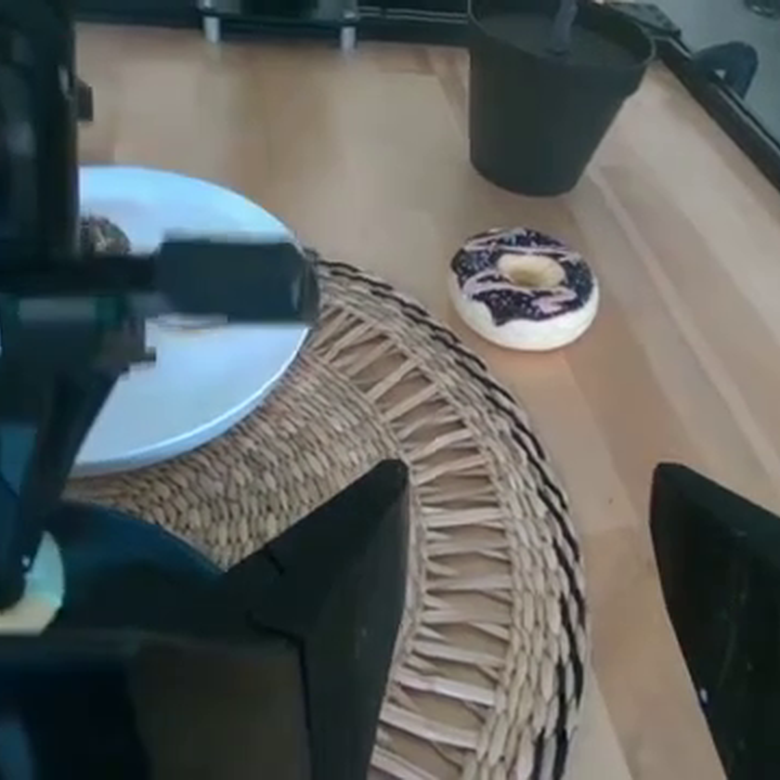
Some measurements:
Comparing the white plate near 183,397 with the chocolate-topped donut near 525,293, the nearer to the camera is the white plate.
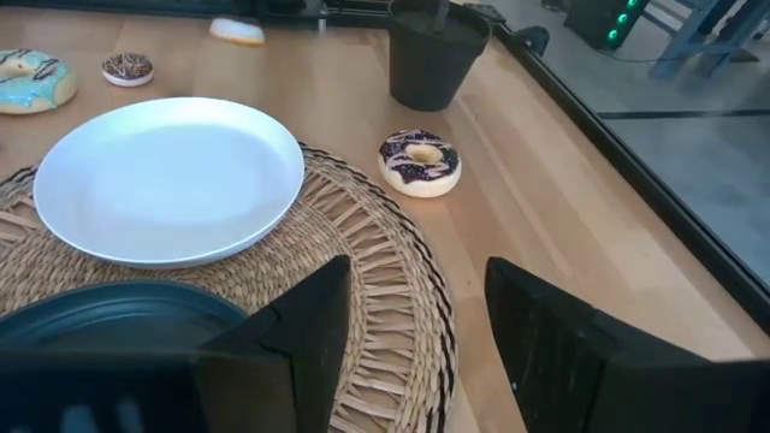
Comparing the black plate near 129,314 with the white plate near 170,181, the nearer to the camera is the black plate.
